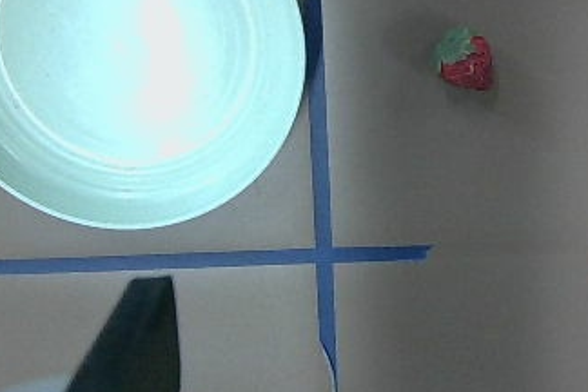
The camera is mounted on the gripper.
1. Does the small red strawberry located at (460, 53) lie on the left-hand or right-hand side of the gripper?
Right.
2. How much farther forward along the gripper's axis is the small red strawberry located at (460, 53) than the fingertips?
~307mm.
